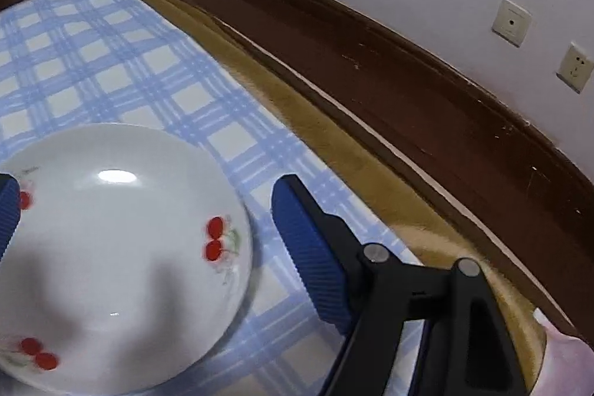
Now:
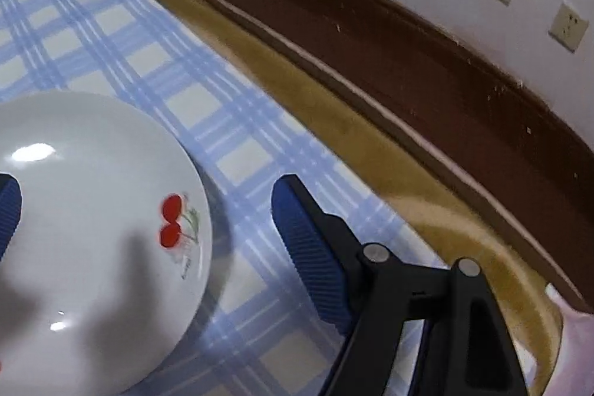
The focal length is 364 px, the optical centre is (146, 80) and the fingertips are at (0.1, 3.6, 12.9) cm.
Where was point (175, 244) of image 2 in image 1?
[217, 258]
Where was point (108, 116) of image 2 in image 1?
[163, 149]
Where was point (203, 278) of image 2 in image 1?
[241, 286]
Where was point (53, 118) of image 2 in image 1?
[110, 147]
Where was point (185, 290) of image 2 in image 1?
[225, 296]
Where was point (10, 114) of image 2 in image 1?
[72, 142]
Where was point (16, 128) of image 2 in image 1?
[77, 154]
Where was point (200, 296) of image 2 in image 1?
[238, 301]
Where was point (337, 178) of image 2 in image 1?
[351, 207]
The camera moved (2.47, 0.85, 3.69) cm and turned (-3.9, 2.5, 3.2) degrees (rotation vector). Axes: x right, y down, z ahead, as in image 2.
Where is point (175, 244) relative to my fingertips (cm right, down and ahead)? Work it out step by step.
Same point in image 1: (217, 258)
Lens distortion: too large to triangulate
Estimated depth ≈ 16.6 cm
Right of the camera ≈ 1.4 cm
Down from the camera ≈ 8.1 cm
From the fingertips = (right, down, depth) − fingertips = (1.4, 8.1, 16.6) − (0.1, 3.6, 12.9) = (1.3, 4.5, 3.7) cm
Between the fingers? no
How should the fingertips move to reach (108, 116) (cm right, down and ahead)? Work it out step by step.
Same point in image 1: (163, 149)
Lens distortion: small
Corrected for the turn = (163, 149) rotated by (3.9, -2.5, -3.2) degrees = (150, 123)
Parallax in x = 150 − 108 = 42 px
Pixels from centre = 150 − 146 = 4 px
Depth = (focal length × move right − pixels from centre × move ahead) / parallax = (364 × 2.47 − 4 × 3.69) / 42 = (899.08 − 14.76) / 42 = 884.32 / 42 = 21.1 cm
Right of the camera = (x − centre x) × depth / focal length = (108 − 146) × 21.1 / 364 = -2.2 cm
Down from the camera = (y − centre y) × depth / focal length = (116 − 80) × 21.1 / 364 = 2.1 cm
From the fingertips = (right, down, depth) − fingertips = (-2.2, 2.1, 21.1) − (0.1, 3.6, 12.9) = (-2.3, -1.5, 8.2) cm
Between the fingers? no
